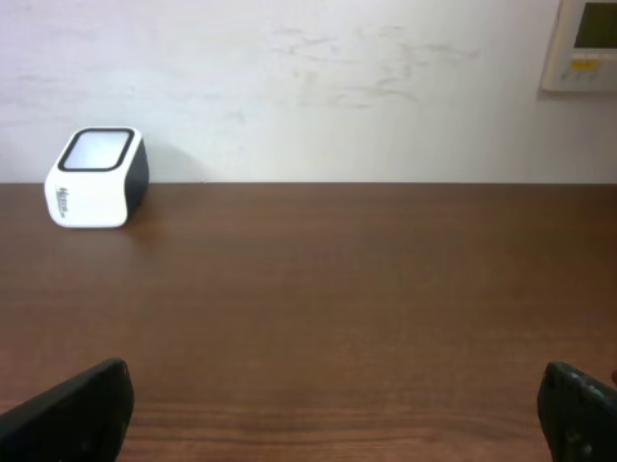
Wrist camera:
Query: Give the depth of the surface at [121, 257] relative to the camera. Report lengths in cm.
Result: About 45.8 cm.
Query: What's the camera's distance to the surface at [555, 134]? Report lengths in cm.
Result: The camera is 59.7 cm from the surface at [555, 134].
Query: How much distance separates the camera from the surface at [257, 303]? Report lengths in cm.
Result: Somewhere near 38.7 cm.
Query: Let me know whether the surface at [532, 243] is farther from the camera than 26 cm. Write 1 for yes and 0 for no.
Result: 1
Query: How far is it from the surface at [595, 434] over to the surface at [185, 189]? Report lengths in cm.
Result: My estimate is 59.5 cm.
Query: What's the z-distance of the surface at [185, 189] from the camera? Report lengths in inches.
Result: Close to 24.1 in.
